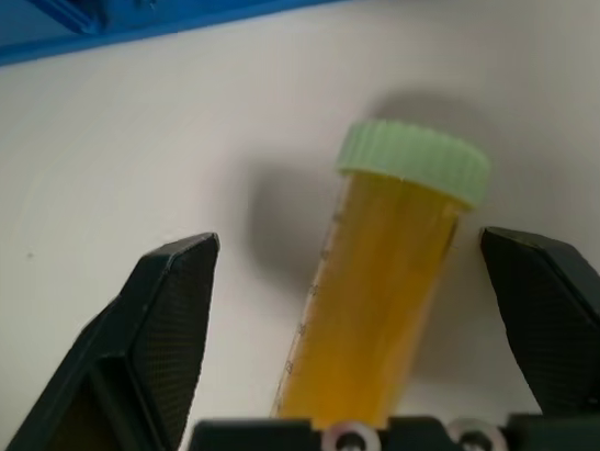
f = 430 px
Is it the point at <364, 116> or the point at <599, 222> that's closer to the camera? -> point at <599, 222>
How far away from the viewer does the point at <376, 138> sit? Report lengths in centimeters. Roughly is fine. Leave out the unit. -> 9
Depth reading at the point at <444, 190>? Report lengths in centimeters. Roughly is fine. Leave out the unit. -> 9
Is it the point at <386, 232> or the point at <291, 128> that's farther from the camera? -> point at <291, 128>
how far away is the point at <219, 13> from the camera in this shot
Report lengths in centimeters. Roughly is fine. Leave out the unit. -> 13
